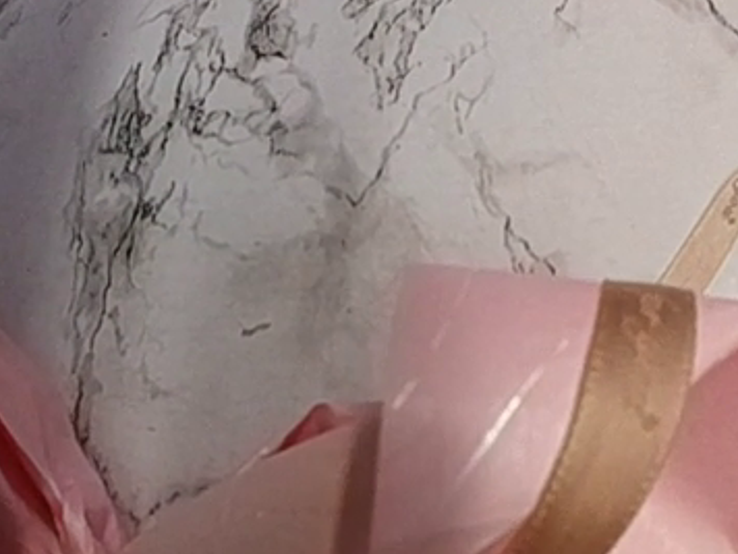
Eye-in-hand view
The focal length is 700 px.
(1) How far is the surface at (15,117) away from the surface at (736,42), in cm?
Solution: 25.2 centimetres
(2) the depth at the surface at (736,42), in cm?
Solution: 17.3 centimetres
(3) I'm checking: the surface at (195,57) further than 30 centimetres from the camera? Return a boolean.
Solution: False
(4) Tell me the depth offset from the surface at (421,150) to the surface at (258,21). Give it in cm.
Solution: 4.1 centimetres
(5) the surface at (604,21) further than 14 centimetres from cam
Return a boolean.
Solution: True
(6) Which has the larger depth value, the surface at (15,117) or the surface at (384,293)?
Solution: The surface at (15,117)
